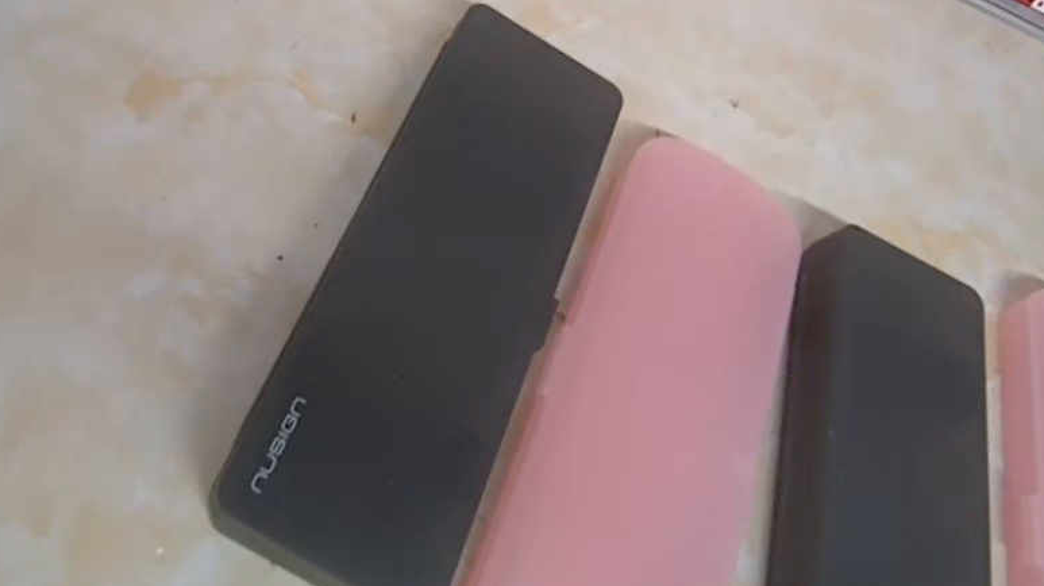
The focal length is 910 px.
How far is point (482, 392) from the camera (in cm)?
27.2
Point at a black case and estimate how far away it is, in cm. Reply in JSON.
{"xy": [374, 424], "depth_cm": 25.7}
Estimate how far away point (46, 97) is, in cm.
29.2
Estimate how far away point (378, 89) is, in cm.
33.7
